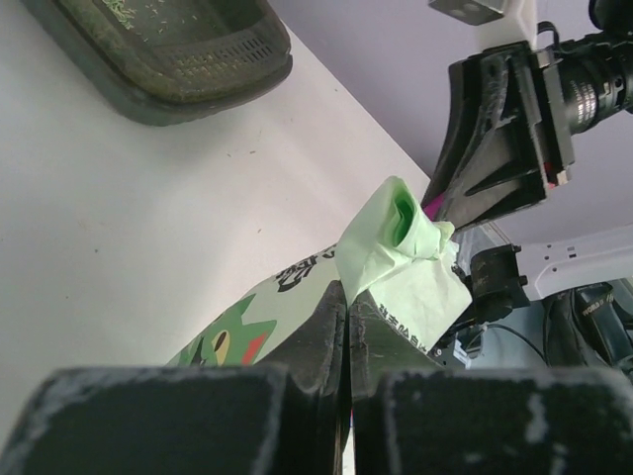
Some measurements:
From the viewpoint of this photo, the surface at column 632, row 149 is 27 in away.
Ranking the surface at column 608, row 305 and the surface at column 93, row 384 by depth, the farther comes out as the surface at column 608, row 305.
The surface at column 246, row 290 sits 18 in from the camera.
Along the optical axis, the surface at column 45, row 53 is offset behind the surface at column 493, row 193 by 6 in.
From where the picture was taken, the surface at column 391, row 137 is about 33 in away.
The distance from the surface at column 391, row 137 to the surface at column 608, row 305 is 23 in.
